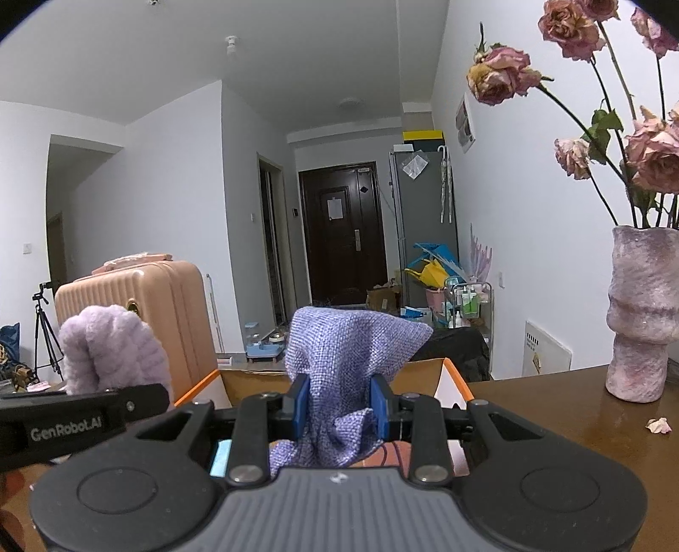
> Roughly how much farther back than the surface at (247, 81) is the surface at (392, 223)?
Approx. 6.7 ft.
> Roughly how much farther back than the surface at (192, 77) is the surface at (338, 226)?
Approx. 8.1 ft.
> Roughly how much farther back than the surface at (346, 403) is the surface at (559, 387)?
Approx. 0.8 ft.
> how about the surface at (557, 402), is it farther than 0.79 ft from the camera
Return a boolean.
True
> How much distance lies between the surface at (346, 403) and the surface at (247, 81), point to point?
Approx. 10.8 ft.
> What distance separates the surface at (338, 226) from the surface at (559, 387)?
Approx. 14.3 ft.
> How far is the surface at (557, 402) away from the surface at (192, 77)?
Approx. 10.6 ft.
